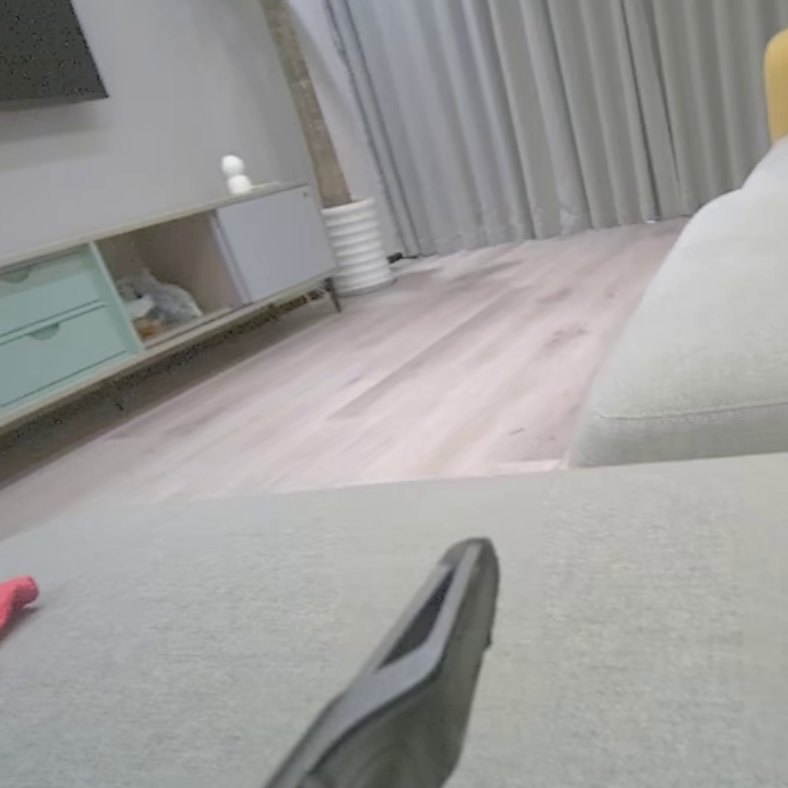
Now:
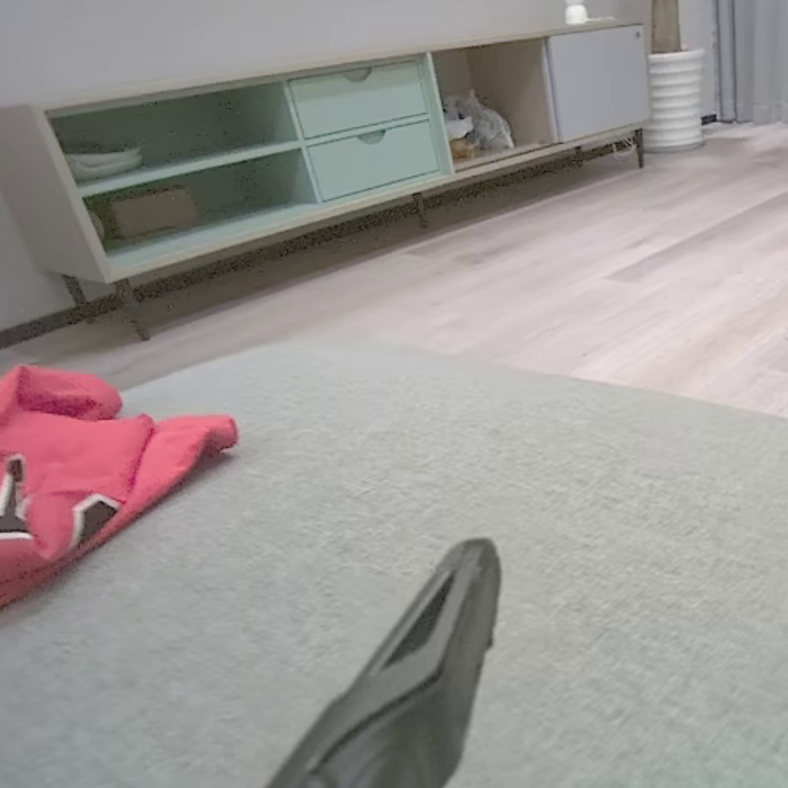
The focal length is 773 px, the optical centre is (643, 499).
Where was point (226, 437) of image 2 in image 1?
[29, 593]
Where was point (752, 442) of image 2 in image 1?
[450, 490]
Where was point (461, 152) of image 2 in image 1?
[147, 330]
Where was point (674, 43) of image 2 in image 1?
[343, 196]
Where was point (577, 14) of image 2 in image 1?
[240, 184]
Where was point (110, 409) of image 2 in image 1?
out of view
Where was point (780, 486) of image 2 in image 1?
[471, 509]
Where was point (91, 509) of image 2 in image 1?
out of view
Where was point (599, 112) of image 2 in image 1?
[283, 269]
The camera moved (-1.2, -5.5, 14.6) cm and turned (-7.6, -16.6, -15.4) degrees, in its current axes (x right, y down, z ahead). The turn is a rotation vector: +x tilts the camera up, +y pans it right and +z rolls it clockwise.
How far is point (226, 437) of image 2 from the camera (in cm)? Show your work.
Same point in image 1: (29, 593)
Lens distortion: too large to triangulate
Estimated depth ≈ 34.1 cm
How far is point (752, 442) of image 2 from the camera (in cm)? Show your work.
Same point in image 1: (450, 490)
Lens distortion: small
Without the rotation = (450, 490) rotated by (7.6, 16.6, 15.4) degrees = (697, 368)
Disparity in y = 368 - 442 = -74 px
Pixels from centre = 368 - 499 = -131 px
Depth = (focal length × move down - pixels from centre × move ahead) / disparity = (773 × (-5.5) - (-131) × 14.6) / (-74) = (-4251.5 - (-1912.6)) / (-74) = -2338.9 / (-74) = 31.6 cm
